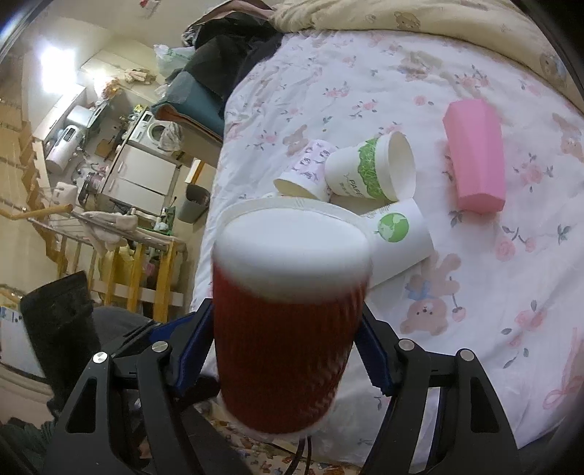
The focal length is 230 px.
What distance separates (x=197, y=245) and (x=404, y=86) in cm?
150.4

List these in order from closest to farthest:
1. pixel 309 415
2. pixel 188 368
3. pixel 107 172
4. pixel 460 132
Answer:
1. pixel 188 368
2. pixel 309 415
3. pixel 460 132
4. pixel 107 172

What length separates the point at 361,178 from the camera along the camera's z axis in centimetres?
18.9

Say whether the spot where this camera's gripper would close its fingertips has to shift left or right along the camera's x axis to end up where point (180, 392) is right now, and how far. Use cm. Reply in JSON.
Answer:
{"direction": "left", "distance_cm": 3.6}

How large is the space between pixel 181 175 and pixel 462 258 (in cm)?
268.8

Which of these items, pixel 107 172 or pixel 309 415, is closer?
pixel 309 415

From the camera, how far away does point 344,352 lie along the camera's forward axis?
92mm

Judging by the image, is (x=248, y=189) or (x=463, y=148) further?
(x=248, y=189)

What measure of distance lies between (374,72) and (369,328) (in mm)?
391

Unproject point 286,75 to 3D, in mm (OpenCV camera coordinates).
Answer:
(10, -399, 427)

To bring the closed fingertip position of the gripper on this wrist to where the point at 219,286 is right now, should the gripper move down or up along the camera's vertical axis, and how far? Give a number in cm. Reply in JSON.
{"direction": "up", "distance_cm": 1.8}

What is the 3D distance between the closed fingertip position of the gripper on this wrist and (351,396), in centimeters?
12.4

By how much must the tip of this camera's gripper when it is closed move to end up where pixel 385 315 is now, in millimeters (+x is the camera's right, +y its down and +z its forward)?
(93, 29, 53)

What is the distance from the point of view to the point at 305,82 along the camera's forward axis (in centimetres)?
37.7

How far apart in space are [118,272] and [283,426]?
1878 mm

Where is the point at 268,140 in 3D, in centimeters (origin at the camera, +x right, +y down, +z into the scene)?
(-2.7, -19.2, 39.2)

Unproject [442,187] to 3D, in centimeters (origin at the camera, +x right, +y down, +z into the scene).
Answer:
(15.8, -5.5, 17.7)

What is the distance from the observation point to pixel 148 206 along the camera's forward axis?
2146 mm

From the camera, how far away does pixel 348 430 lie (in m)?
0.149

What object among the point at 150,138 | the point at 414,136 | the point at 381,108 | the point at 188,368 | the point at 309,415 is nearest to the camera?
the point at 188,368

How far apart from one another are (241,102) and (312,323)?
23.81 inches

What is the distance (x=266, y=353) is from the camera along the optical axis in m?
0.082

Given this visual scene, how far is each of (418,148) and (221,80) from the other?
2.166 ft

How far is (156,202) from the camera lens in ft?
7.288

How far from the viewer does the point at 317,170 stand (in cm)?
22.8

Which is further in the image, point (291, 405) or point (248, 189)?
point (248, 189)

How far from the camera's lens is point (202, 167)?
1.933 meters
